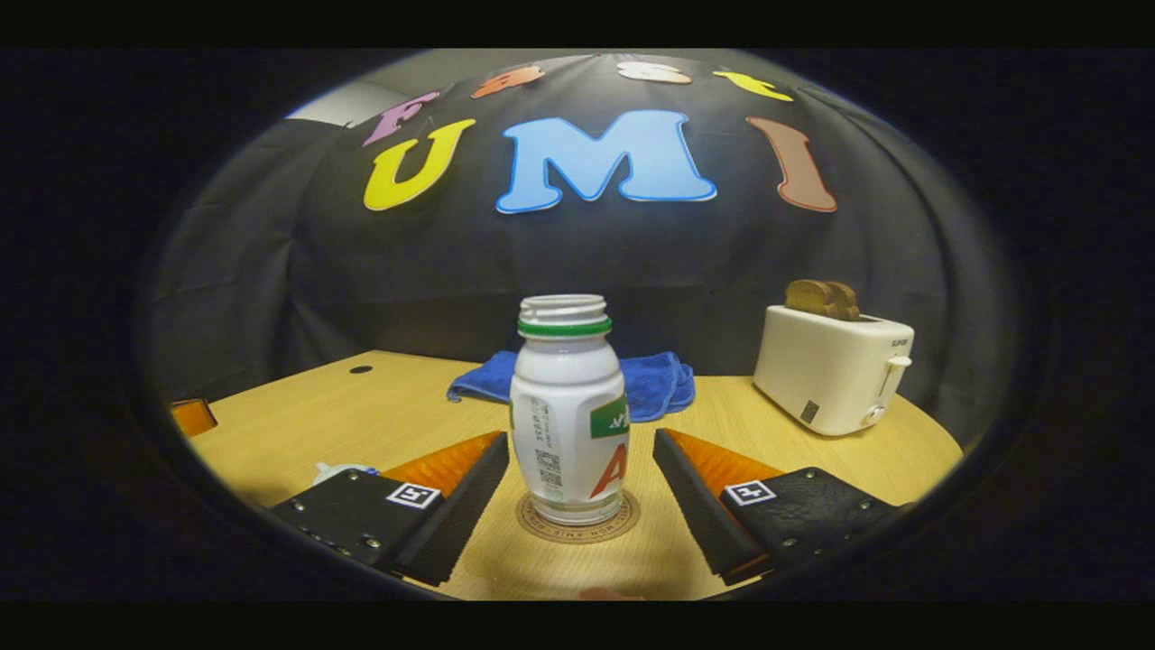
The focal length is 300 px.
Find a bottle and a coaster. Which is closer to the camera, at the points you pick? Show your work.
Bottle: at (568, 411), depth ≈ 12.5 cm
Coaster: at (577, 524), depth ≈ 16.2 cm
Comparison: 12.5 < 16.2
Answer: bottle
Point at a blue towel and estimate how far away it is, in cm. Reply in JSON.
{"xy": [654, 384], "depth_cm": 37.6}
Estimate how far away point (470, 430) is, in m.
0.30
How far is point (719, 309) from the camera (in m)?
0.41
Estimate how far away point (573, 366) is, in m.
0.12
